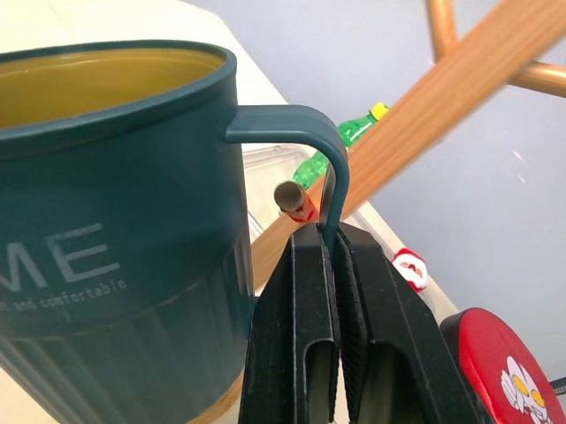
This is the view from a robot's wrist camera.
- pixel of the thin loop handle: (318, 142)
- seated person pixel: No seated person visible.
